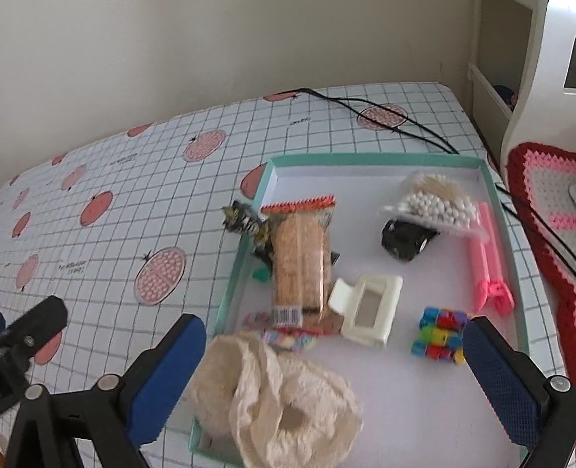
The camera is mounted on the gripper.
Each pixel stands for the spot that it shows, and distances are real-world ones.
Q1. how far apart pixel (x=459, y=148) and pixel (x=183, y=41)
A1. 51.2 centimeters

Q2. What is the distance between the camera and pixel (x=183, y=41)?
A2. 48.0 centimeters

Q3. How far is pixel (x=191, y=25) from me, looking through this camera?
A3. 45.5 centimeters

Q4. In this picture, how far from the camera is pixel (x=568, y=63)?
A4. 16.7 centimeters

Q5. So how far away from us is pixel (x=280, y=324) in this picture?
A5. 20.8 centimeters

